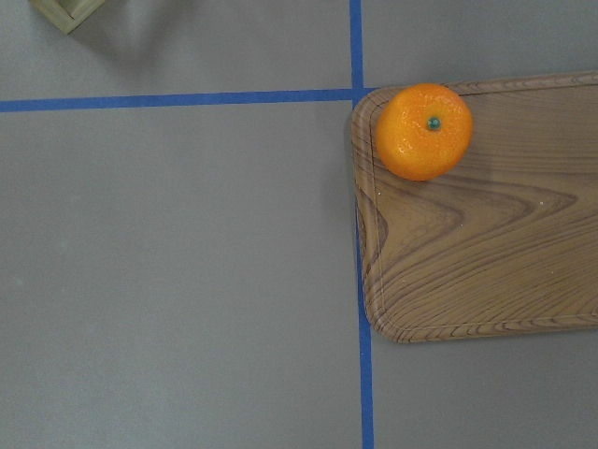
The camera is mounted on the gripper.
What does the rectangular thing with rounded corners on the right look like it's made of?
Wood, or something with a wood-grain finish
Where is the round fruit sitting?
It is on the brown tray, near its top-left corner.
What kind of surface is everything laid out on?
A plain grey surface with blue lines
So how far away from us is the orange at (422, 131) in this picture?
I'd estimate 31 cm.
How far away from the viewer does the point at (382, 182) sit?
Roughly 37 cm.
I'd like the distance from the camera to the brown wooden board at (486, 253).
Its depth is about 37 cm.
